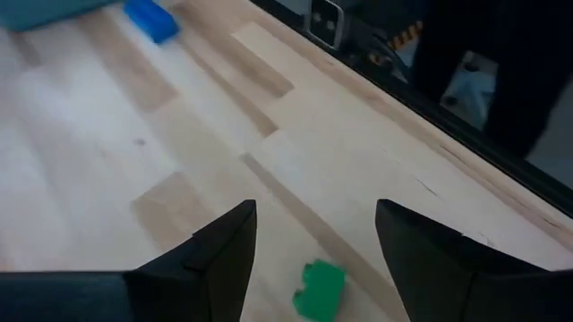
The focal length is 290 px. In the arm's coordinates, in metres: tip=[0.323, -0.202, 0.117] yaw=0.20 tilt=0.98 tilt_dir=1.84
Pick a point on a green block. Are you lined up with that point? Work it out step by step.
Green block: pixel (320, 289)
Where the gripper would land, going straight down: (321, 271)
Offset right in the image ≈ -0.002 m
Offset up in the image ≈ -0.009 m
Image right, in the arm's axes = (cos(yaw), sin(yaw)) = (cos(0.20), sin(0.20)) = (0.980, 0.199)
Image up, in the arm's axes = (-sin(yaw), cos(yaw)) = (-0.199, 0.980)
Move = offset right × image right + offset up × image up = -0.002 × (0.980, 0.199) + (-0.009) × (-0.199, 0.980) = (0.000, -0.009) m
Target = tip + move = (0.323, -0.202) + (0.000, -0.009) = (0.323, -0.211) m
Distance to move = √(0.000² + (-0.009)²) = 0.009 m
Lined up (within 0.02 m)? 0.009 < 0.02, so yes
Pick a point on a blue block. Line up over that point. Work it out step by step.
Blue block: pixel (150, 21)
Where the gripper would land, going straight down: (321, 271)
Offset right in the image ≈ -0.171 m
Offset up in the image ≈ 0.271 m
Image right, in the arm's axes = (cos(yaw), sin(yaw)) = (cos(0.20), sin(0.20)) = (0.980, 0.199)
Image up, in the arm's axes = (-sin(yaw), cos(yaw)) = (-0.199, 0.980)
Move = offset right × image right + offset up × image up = -0.171 × (0.980, 0.199) + 0.271 × (-0.199, 0.980) = (-0.222, 0.232) m
Target = tip + move = (0.323, -0.202) + (-0.222, 0.232) = (0.101, 0.030) m
Distance to move = √((-0.222)² + 0.232²) = 0.321 m
Lined up before moving (within 0.02 m)? 0.321 ≥ 0.02, so no
